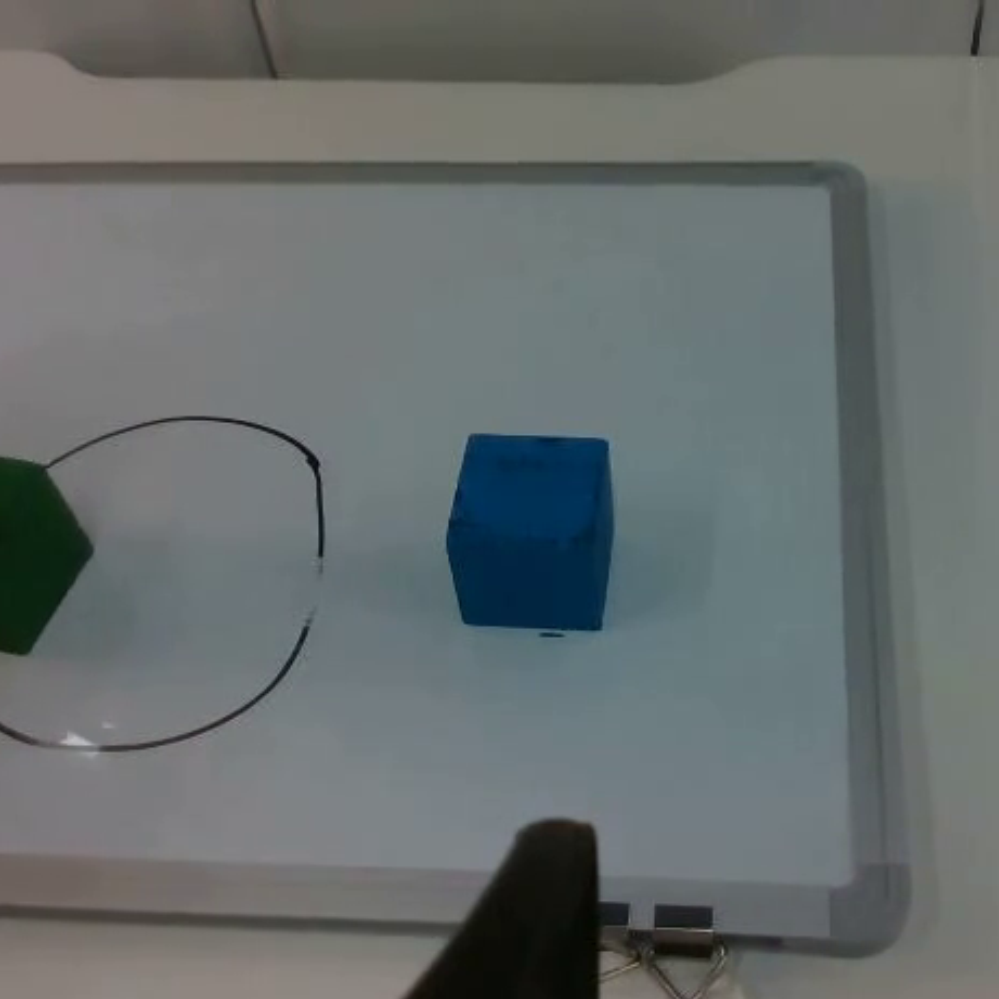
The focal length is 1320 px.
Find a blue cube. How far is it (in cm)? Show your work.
Position in the image: (532, 532)
Edges: (527, 626), (533, 436)
Apparent size = sqrt((533 - 527)^2 + (626 - 436)^2) = 190 px
True size: about 6.8 cm
Distance = focal length * true size / apparent size = 1320 * 6.8 / 190 = 47.2 cm
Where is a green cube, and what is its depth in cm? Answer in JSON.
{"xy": [11, 555], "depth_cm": 44.9}
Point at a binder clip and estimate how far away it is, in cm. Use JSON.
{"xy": [670, 954], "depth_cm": 40.4}
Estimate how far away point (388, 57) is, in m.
0.77
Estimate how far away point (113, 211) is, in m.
0.65
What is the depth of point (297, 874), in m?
0.42
